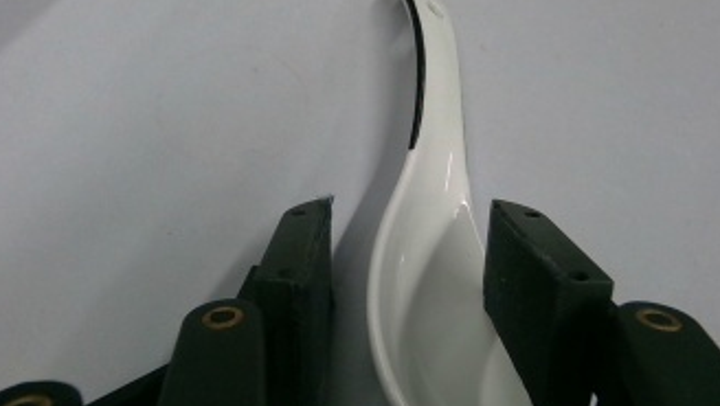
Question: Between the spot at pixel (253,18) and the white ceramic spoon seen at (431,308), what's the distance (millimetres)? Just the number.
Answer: 101

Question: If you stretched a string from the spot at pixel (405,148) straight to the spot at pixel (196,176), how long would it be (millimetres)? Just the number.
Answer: 53

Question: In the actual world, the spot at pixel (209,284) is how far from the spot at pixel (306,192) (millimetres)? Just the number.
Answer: 32

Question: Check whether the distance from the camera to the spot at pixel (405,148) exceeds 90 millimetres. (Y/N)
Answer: Y

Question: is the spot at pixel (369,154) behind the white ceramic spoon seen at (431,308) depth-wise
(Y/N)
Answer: Y

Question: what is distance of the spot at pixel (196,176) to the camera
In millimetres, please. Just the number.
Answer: 120

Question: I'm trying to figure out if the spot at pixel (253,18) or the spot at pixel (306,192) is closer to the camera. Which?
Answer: spot at pixel (306,192)

